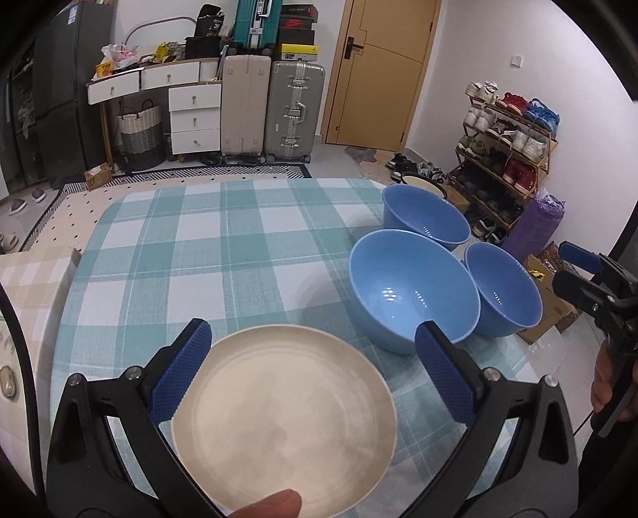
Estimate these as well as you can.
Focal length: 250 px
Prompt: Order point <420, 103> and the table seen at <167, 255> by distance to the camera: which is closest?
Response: table seen at <167, 255>

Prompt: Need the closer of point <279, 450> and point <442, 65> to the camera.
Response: point <279, 450>

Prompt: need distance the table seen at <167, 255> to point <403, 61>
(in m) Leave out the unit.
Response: 3.38

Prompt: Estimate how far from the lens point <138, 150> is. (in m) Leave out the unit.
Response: 1.56

